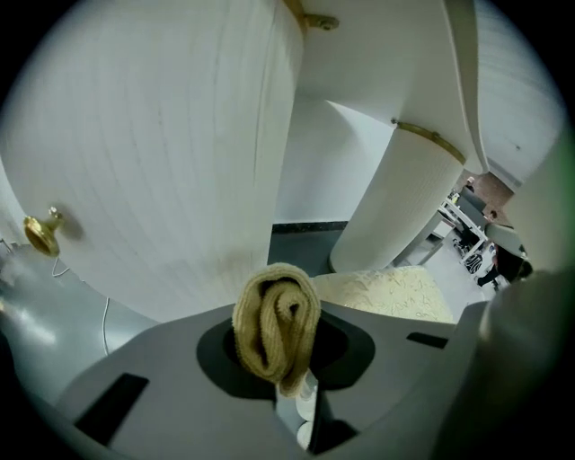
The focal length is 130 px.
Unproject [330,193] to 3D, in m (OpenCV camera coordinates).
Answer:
(0.258, -0.210, 0.733)

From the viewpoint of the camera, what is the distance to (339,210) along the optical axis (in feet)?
2.787

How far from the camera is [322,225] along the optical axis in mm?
888

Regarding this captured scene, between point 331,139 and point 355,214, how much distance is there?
1.151 ft

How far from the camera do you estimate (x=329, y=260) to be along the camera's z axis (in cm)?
74.7

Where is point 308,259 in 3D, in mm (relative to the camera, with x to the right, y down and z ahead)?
(135, 163, 751)

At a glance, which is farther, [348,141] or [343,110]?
[348,141]

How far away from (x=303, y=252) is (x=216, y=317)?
727 mm

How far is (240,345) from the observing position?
62 mm

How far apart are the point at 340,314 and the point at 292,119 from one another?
1.943ft

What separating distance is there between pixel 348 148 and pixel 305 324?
28.79 inches

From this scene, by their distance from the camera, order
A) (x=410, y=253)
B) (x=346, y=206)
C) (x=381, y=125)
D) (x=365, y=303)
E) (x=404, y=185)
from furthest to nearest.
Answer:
(x=410, y=253), (x=346, y=206), (x=381, y=125), (x=404, y=185), (x=365, y=303)

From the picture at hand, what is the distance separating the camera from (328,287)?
206 mm

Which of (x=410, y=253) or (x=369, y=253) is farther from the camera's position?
(x=410, y=253)

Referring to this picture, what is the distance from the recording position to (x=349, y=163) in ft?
2.033

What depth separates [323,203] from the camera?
0.776m

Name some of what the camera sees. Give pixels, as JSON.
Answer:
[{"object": "brass knob", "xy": [41, 231]}, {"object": "cloth", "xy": [277, 326]}]

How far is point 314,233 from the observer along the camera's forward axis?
905 mm
